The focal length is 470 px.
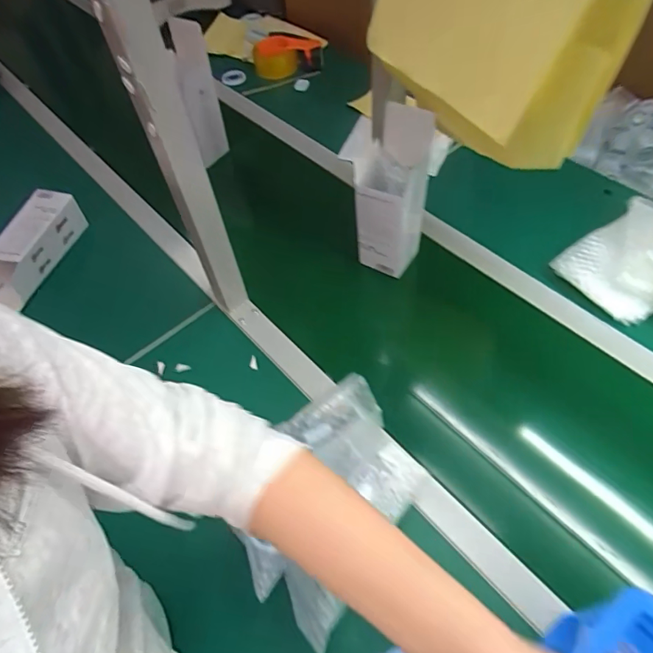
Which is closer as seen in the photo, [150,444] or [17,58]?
[150,444]

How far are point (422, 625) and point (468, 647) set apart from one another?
2.6 cm

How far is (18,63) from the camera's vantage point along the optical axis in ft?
5.313

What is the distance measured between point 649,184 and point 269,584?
1.410m

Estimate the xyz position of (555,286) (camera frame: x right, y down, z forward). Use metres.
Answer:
(0.351, -0.061, 0.726)

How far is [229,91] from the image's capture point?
1044 mm

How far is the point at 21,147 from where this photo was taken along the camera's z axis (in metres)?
1.014

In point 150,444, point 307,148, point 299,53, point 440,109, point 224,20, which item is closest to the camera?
point 150,444

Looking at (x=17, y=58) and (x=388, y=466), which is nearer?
(x=388, y=466)

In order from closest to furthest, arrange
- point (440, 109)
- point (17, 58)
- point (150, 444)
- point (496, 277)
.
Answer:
point (150, 444) → point (440, 109) → point (496, 277) → point (17, 58)

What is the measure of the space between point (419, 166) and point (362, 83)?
1.542ft

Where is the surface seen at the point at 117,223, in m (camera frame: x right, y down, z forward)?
(-0.387, -0.190, 0.877)

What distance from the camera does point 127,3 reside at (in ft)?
1.237

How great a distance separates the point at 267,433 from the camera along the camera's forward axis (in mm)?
339

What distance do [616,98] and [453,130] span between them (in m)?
1.199

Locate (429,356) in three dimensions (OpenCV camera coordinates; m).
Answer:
(0.207, 0.059, 0.949)

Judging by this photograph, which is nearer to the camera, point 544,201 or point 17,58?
point 544,201

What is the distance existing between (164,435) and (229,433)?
50mm

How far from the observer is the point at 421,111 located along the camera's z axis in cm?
59.2

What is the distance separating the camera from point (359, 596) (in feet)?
0.936

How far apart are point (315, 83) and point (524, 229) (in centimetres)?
57.4

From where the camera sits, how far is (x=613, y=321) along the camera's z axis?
66.8 cm

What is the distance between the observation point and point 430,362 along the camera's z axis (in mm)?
953
